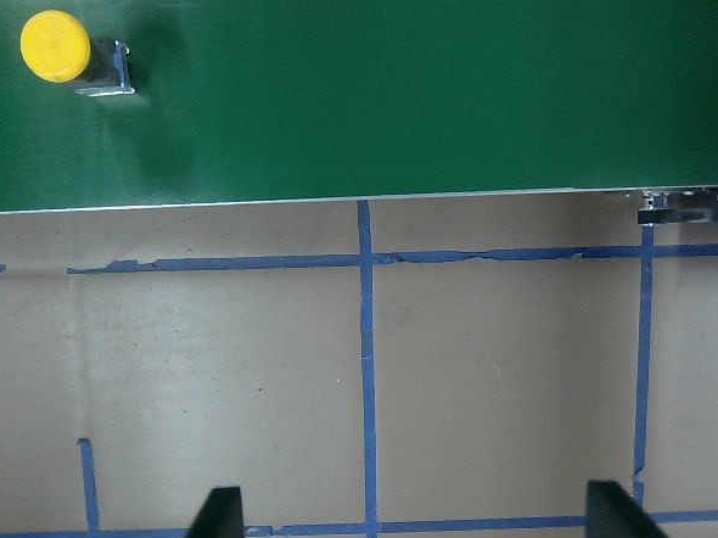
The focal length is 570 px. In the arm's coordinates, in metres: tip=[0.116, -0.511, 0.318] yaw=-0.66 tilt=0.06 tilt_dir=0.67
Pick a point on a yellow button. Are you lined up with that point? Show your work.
Yellow button: at (54, 39)
Where the gripper would land: (379, 338)
Offset right in the picture ≈ -0.191 m
Offset up in the picture ≈ 0.202 m
Picture right, in the arm's axes = (cos(yaw), sin(yaw)) = (cos(-0.66), sin(-0.66)) = (0.790, -0.613)
Picture up, in the arm's axes = (-sin(yaw), cos(yaw)) = (0.613, 0.790)
Move = offset right × picture right + offset up × picture up = -0.191 × (0.790, -0.613) + 0.202 × (0.613, 0.790) = (-0.027, 0.277) m
Goal = tip + move = (0.116, -0.511) + (-0.027, 0.277) = (0.089, -0.234) m
Length of the move = √((-0.027)² + 0.277²) = 0.278 m
Lined up (within 0.02 m)? 0.278 ≥ 0.02, so no
